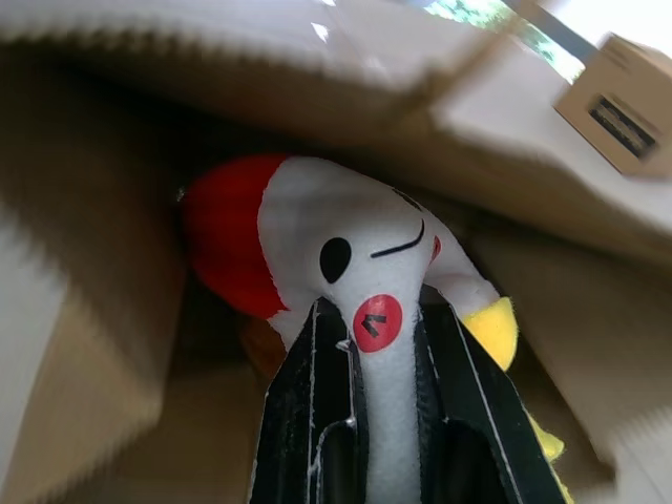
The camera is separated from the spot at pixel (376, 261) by 0.081 m.
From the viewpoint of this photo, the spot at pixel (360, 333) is 0.074 m away.
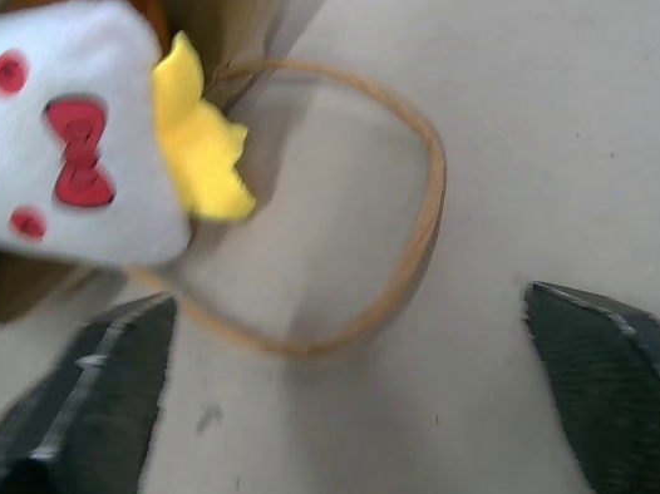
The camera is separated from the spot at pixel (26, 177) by 0.117 m.
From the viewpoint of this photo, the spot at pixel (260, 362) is 0.121 m away.
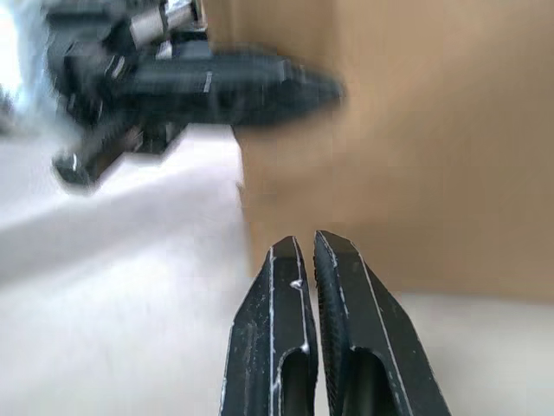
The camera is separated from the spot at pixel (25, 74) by 0.127 m.
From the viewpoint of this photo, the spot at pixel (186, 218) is 0.221 m away.
